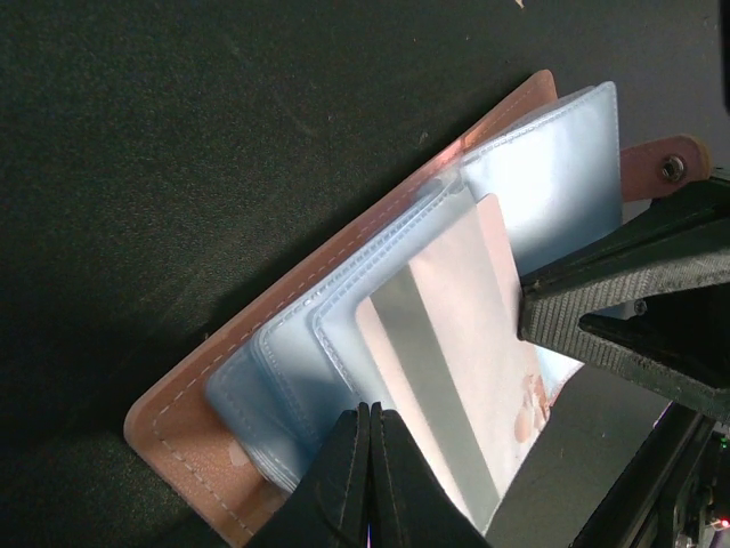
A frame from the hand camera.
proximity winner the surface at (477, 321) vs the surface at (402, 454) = The surface at (402, 454).
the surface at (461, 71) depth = 125 mm.
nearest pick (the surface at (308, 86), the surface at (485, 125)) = The surface at (308, 86).
